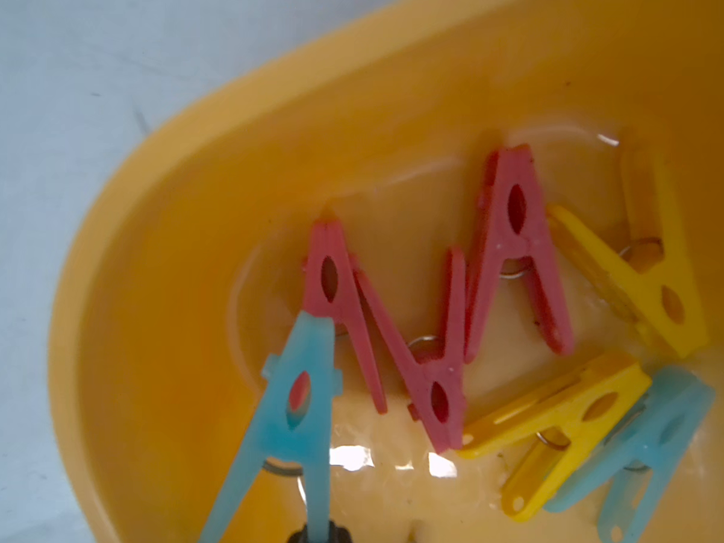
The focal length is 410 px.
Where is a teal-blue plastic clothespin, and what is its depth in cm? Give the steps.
Position in the image: (645, 446)
Edges: (604, 502), (684, 370)
Span in pixels = sqrt((684 - 604)^2 + (502 - 370)^2) = 154 px
Real span ≈ 4.7 cm
Distance = focal length * real span / span in pixels = 410 * 4.7 / 154 = 12.5 cm
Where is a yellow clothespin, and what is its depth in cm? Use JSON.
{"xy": [570, 413], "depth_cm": 12.2}
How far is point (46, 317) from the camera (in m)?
0.132
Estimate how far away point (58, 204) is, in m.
0.124
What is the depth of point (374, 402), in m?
0.127
